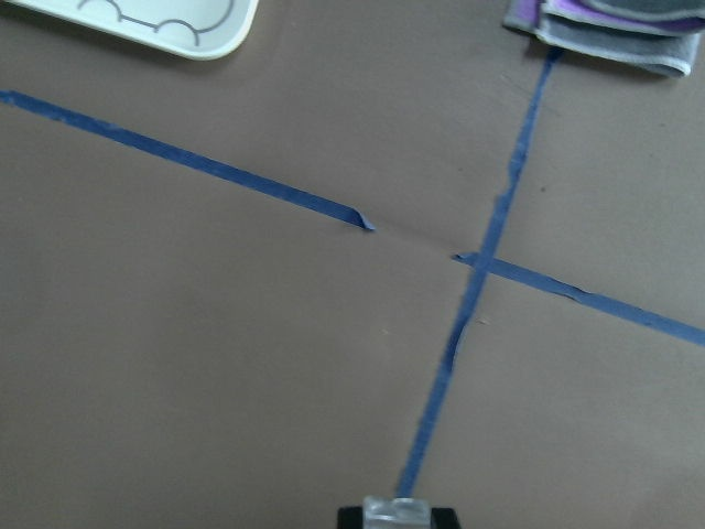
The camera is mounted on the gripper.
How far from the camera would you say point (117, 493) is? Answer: Approximately 13 in.
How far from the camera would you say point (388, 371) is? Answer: Approximately 13 in.
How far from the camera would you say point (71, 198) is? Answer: Approximately 13 in.
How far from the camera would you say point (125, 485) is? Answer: Approximately 13 in.
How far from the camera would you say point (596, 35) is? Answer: Approximately 13 in.
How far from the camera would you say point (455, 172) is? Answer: Approximately 13 in.
